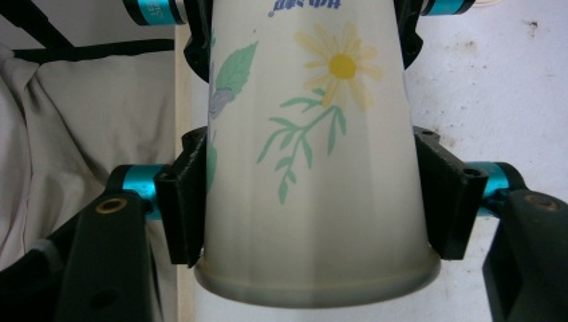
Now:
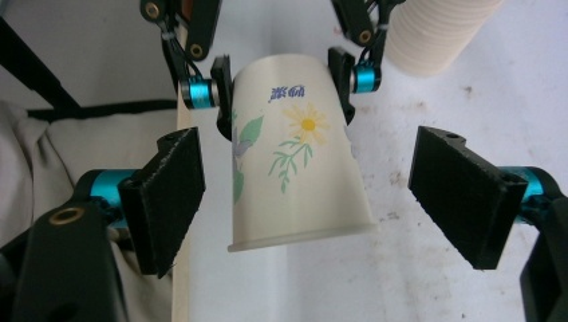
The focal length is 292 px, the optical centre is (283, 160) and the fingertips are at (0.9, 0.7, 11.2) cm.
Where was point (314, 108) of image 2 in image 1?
[356, 33]
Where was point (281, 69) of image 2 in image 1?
out of view
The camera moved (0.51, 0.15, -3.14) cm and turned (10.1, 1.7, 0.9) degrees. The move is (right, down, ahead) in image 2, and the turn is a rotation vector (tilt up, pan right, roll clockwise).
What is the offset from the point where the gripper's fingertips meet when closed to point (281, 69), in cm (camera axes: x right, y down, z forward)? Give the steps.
In image 1: out of view, so can't triangulate
Depth: about 12.3 cm
Right of the camera = (x - centre x) * depth / focal length = (281 - 283) * 12.3 / 292 = -0.1 cm
Down from the camera = (y - centre y) * depth / focal length = (69 - 160) * 12.3 / 292 = -3.8 cm
Offset = (right, down, depth) - fingertips = (-0.1, -3.8, 12.3) - (0.9, 0.7, 11.2) = (-1.0, -4.5, 1.1) cm
Between the fingers? no
